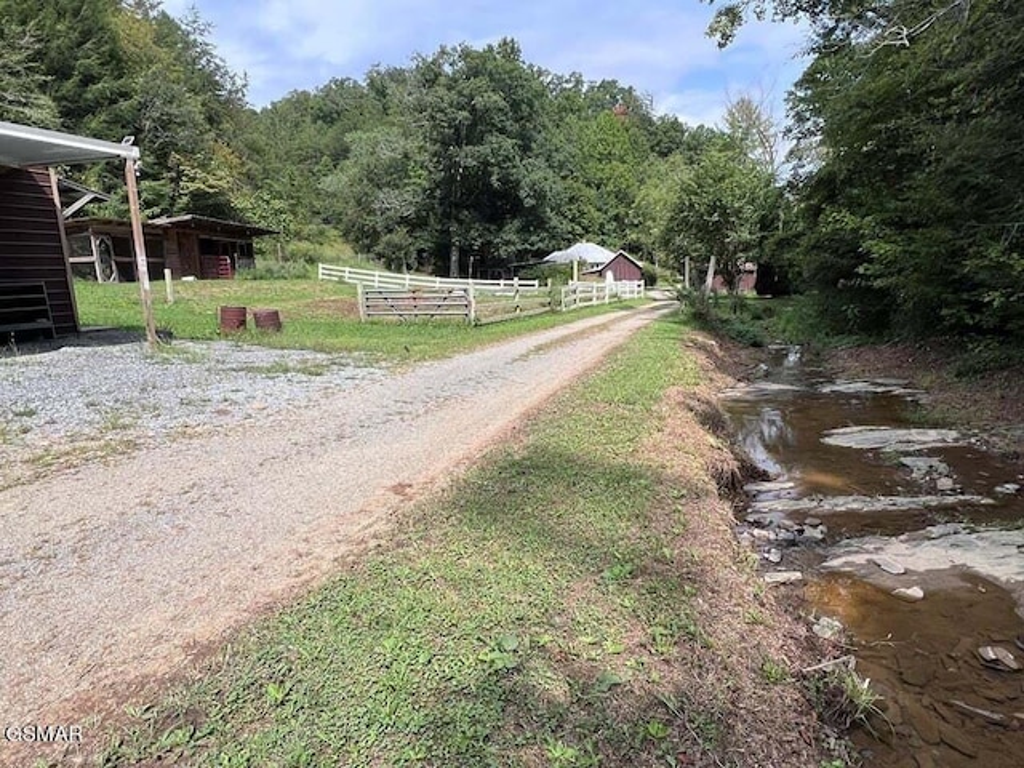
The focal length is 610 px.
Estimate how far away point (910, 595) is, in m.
3.71
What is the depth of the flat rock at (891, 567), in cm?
405.9
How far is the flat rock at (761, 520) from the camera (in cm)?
504.7
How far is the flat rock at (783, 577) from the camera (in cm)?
395.5
